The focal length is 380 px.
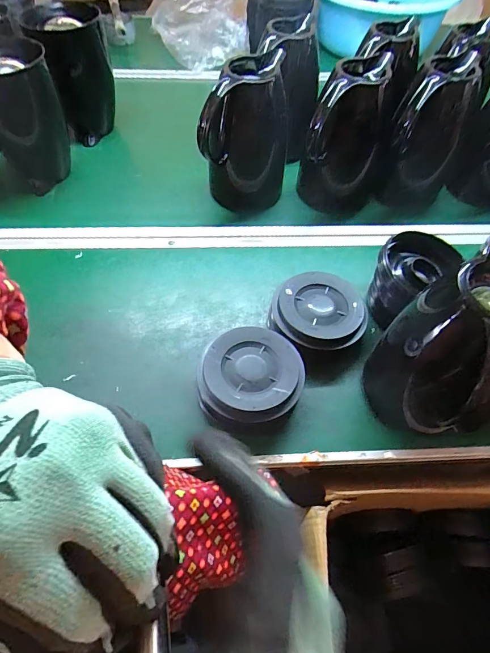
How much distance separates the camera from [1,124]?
23.20 inches

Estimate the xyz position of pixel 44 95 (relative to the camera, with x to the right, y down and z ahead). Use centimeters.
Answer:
(-29.4, -33.9, 56.4)

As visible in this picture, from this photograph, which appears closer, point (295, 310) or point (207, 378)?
point (207, 378)

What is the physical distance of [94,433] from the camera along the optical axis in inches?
6.19

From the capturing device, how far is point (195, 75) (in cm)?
91.1

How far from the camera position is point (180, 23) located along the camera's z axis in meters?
1.041

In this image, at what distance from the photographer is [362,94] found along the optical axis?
1.792 feet

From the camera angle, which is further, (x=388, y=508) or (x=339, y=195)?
(x=339, y=195)

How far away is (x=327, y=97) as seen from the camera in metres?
0.525

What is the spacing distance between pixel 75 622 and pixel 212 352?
322 mm

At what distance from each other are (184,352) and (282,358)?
0.437 feet

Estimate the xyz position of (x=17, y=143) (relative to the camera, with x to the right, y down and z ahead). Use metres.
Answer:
(-0.363, -0.292, 0.613)

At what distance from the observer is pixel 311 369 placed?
48.9cm

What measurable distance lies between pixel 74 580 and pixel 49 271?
1.694 feet

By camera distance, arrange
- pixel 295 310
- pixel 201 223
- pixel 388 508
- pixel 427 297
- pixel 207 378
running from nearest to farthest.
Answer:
pixel 427 297 → pixel 207 378 → pixel 295 310 → pixel 388 508 → pixel 201 223

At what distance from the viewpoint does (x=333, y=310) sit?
498mm

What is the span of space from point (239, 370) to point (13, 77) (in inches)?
20.30

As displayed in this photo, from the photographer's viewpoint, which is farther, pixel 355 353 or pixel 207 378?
pixel 355 353

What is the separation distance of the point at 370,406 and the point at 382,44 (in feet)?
1.856

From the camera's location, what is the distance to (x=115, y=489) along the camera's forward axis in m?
0.156

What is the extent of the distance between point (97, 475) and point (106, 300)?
1.425 feet

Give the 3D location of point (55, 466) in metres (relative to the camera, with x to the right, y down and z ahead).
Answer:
(-0.068, 0.051, 0.139)

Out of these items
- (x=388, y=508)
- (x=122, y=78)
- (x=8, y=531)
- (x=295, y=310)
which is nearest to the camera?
(x=8, y=531)
